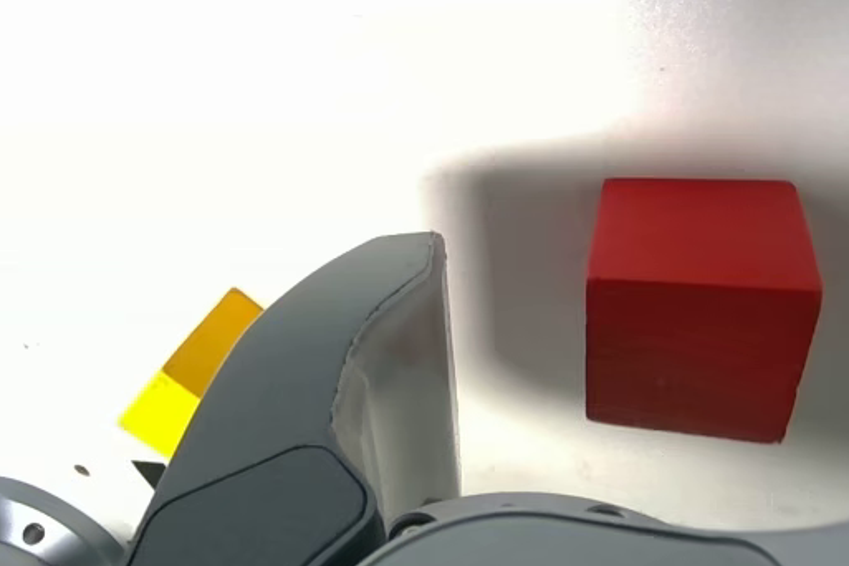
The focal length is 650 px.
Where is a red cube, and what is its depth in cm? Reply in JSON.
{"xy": [704, 280], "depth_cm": 11.2}
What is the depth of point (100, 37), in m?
0.165
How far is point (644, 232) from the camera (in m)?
0.126
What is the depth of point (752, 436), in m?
0.127
